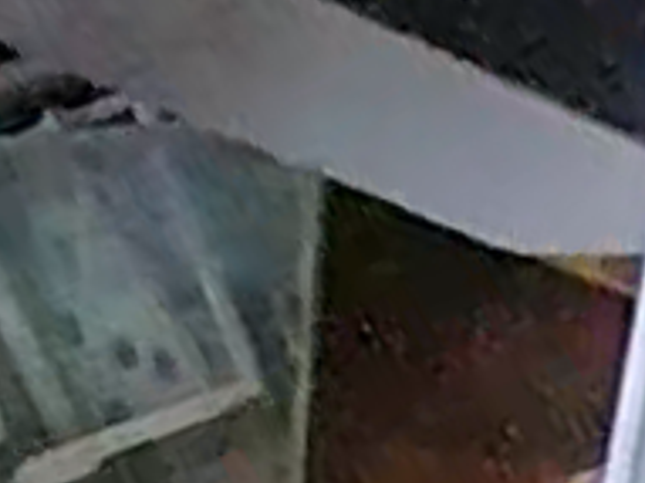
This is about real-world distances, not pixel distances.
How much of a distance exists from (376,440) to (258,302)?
108mm

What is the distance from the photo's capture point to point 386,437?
109.4cm

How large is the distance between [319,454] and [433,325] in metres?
0.107

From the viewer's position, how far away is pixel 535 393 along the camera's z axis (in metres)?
1.083

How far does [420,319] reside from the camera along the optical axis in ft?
3.376

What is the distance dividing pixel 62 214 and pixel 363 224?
0.466ft

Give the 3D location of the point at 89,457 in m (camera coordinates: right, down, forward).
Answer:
(-0.118, 0.110, 1.047)

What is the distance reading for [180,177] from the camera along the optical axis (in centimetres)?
94.2

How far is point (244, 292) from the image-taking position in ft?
3.400

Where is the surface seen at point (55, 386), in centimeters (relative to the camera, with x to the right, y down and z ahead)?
(-14.6, 7.9, 112.4)

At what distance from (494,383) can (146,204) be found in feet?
0.741

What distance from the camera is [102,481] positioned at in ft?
3.530

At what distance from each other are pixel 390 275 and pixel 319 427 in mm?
115

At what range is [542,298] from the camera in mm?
1031

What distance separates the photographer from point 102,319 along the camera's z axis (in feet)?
3.499

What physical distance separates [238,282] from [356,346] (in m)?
0.068

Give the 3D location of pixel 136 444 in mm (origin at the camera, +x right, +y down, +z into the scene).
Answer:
(-95, 104, 1056)

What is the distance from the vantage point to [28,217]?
3.203 ft
